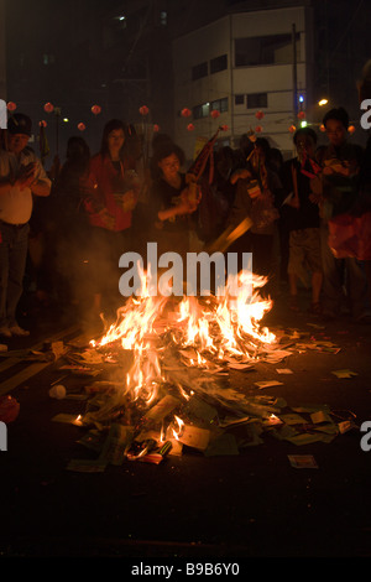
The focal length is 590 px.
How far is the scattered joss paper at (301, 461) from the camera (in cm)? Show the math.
Edge pixels: (289, 461), (316, 462)
Real span ≈ 16.3 cm
Span in the image = √((316 − 289)² + (462 − 461)²) = 27 px
Distance from the camera = focal length × real span / span in the image = 590 × 16.3 / 27 = 356.2 cm
